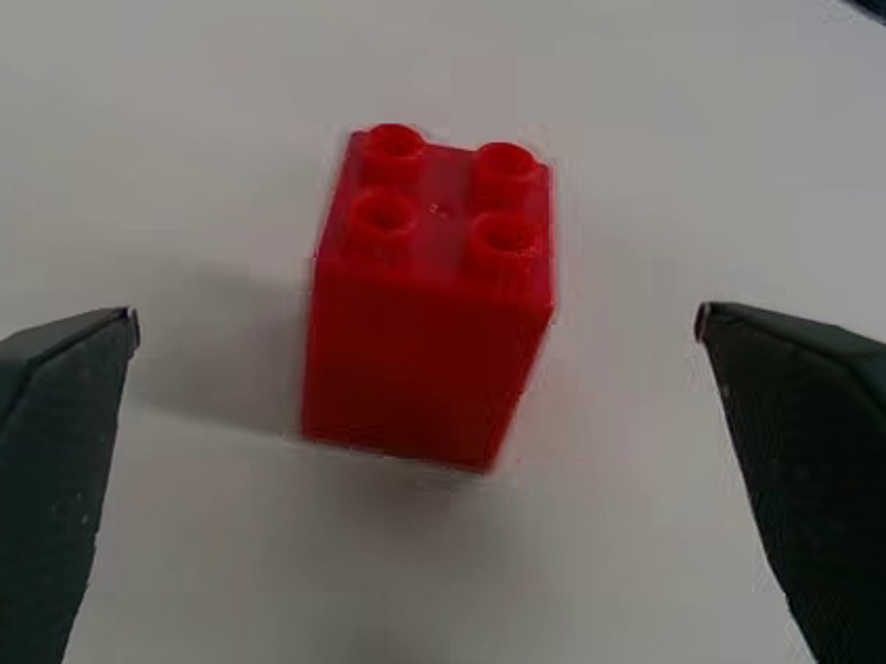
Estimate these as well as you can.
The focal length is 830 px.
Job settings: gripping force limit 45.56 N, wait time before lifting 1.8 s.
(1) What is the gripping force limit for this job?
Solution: The gripping force limit is 45.56 N.
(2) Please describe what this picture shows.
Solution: A red toy building block with four round studs on top sits on a plain pale surface, with a dark gripper finger on either side of the view.
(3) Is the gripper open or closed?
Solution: The gripper is open.
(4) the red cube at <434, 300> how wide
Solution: Roughly 1.2 inches.
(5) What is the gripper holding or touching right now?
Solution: Nothing
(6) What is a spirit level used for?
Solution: A spirit level is used to check whether a surface is perfectly horizontal or vertical.
